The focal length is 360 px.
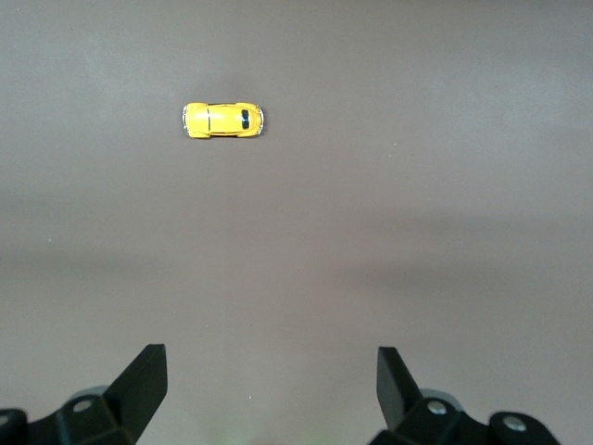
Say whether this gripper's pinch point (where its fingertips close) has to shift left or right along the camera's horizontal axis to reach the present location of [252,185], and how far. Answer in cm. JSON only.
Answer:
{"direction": "left", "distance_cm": 5.9}

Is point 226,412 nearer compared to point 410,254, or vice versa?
point 410,254

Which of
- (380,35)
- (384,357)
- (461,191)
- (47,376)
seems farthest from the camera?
(47,376)

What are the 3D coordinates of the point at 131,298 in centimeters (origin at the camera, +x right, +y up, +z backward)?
(-27.3, -12.2, -58.0)

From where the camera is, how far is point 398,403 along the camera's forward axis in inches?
4.55

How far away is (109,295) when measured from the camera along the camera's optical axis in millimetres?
578

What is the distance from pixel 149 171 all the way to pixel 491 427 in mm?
534

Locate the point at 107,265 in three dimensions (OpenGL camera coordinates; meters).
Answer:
(-0.303, -0.066, -0.566)

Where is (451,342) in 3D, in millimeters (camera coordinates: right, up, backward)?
(260, -202, -606)

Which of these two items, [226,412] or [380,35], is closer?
[380,35]

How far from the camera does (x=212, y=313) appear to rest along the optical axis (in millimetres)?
588

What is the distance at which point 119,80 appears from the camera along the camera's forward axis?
19.81 inches

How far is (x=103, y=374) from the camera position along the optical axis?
61.2cm

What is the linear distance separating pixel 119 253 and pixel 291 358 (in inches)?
12.97

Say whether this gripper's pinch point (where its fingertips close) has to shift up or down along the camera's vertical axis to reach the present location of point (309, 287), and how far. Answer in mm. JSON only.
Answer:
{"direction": "down", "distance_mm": 43}

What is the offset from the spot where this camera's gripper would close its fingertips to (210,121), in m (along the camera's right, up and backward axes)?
(-0.109, 0.198, -0.322)

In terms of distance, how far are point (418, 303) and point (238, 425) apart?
386 millimetres

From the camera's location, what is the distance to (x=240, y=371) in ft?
2.014

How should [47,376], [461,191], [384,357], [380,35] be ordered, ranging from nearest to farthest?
[384,357] < [380,35] < [461,191] < [47,376]

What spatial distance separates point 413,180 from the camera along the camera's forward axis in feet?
1.778

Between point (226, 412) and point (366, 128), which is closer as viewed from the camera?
point (366, 128)

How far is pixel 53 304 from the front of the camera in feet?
1.902

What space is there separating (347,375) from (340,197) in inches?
12.25

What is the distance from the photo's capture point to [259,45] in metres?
0.496

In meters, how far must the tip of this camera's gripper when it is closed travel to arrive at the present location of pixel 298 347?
0.465

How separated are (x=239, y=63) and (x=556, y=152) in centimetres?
48.7

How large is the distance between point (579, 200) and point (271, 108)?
1.627ft
